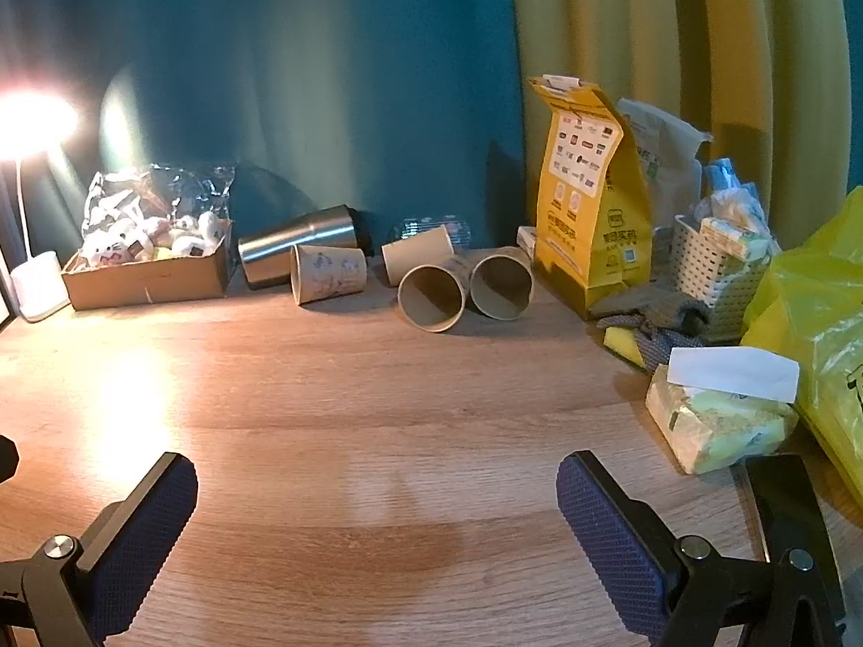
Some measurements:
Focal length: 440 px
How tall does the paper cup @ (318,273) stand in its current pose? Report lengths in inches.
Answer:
~2.5 inches
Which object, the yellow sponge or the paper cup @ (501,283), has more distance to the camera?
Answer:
The paper cup
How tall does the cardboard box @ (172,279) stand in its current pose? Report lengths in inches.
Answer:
~2.2 inches
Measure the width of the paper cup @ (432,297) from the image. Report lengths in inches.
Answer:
~3.1 inches
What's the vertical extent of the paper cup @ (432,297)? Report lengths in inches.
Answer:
~2.6 inches
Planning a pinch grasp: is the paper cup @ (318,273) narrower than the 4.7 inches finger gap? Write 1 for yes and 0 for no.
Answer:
1
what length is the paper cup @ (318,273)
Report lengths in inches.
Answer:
~3.5 inches
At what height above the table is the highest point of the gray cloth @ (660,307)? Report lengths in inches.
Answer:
~3.6 inches
